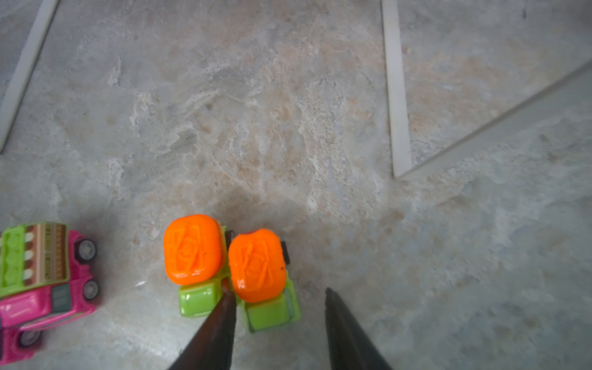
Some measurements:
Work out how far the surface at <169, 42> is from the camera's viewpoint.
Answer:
It's roughly 0.166 meters from the lens.
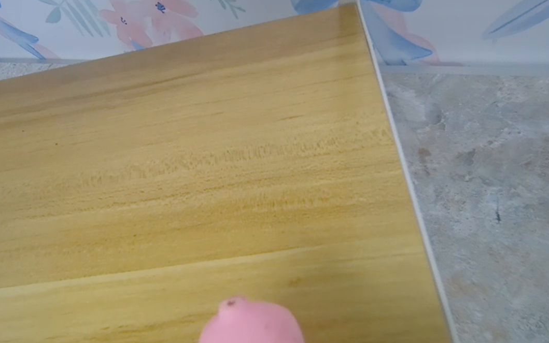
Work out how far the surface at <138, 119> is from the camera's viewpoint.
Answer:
It's roughly 0.186 meters from the lens.
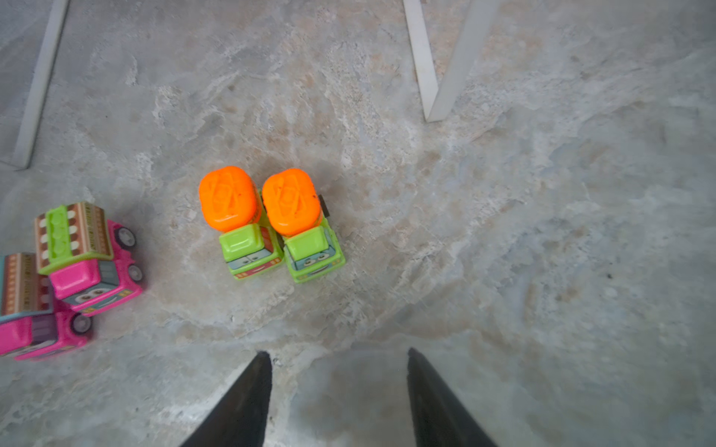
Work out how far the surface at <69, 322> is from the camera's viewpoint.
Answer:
It's roughly 0.134 meters from the lens.
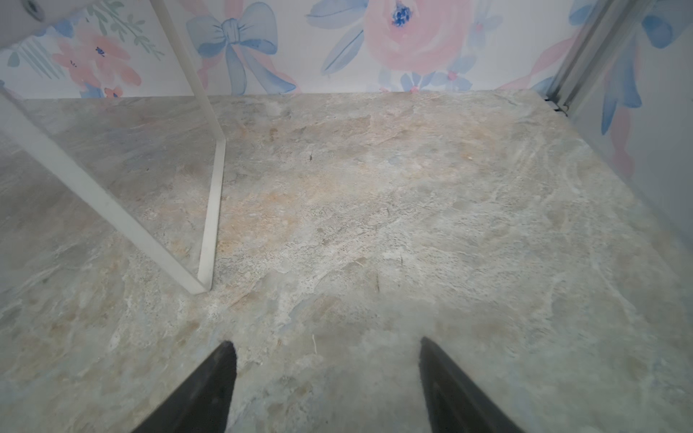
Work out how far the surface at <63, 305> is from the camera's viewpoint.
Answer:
It's roughly 0.191 meters from the lens.
